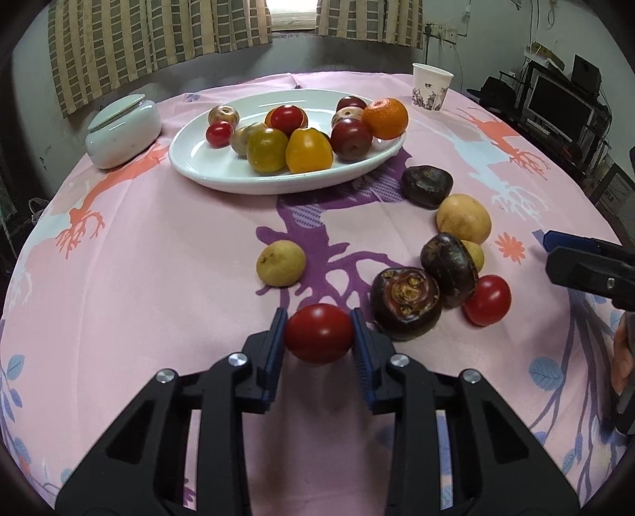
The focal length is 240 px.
point <161, 307> camera range ... 13 cm.
point <224, 370> camera range ... 7 cm.
point <150, 232> camera range ... 17 cm.
point <241, 68> camera range ... 73 cm.
point <368, 270> camera range ... 15 cm.
point <246, 396> camera range ... 6 cm.
